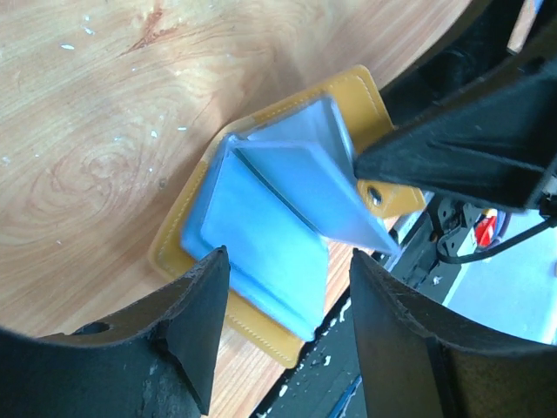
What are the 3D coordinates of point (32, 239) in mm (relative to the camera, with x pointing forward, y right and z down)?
(146, -94, 12)

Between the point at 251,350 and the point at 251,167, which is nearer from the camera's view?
the point at 251,167

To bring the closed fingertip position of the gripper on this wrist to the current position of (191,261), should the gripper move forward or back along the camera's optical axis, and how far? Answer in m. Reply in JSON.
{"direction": "forward", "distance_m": 0.023}

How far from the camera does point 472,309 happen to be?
43.7cm

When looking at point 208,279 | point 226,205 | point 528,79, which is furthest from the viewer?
point 226,205

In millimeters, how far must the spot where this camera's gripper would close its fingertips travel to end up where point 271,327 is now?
51

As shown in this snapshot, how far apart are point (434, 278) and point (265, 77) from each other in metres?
0.26

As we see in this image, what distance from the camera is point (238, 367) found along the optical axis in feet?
0.71

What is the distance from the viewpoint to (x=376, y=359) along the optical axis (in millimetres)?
102

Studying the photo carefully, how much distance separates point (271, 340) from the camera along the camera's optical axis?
0.601 feet

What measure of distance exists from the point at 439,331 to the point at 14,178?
15.0 centimetres

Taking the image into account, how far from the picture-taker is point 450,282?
1.256 feet

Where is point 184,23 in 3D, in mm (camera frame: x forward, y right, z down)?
(177, -43, -86)

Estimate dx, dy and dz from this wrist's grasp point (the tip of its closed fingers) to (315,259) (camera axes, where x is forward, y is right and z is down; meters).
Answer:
(0.054, 0.016, 0.008)

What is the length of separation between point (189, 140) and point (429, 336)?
148mm

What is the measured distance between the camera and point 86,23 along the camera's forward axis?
15.1 centimetres

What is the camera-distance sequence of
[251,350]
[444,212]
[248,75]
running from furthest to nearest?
[444,212] > [251,350] > [248,75]

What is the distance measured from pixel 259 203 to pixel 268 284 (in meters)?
0.04

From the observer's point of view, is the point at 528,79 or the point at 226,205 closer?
the point at 528,79

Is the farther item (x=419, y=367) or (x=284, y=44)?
(x=284, y=44)

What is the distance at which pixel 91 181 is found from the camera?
0.16 metres

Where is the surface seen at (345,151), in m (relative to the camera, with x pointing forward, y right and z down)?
(0.170, 0.030, -0.026)

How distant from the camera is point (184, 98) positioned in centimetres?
18.0

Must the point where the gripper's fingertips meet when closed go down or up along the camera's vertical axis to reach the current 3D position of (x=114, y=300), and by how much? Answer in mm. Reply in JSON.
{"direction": "down", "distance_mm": 22}

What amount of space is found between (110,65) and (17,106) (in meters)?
0.04

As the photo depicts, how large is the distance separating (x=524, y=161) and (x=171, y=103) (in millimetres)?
158

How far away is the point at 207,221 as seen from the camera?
15.8 cm
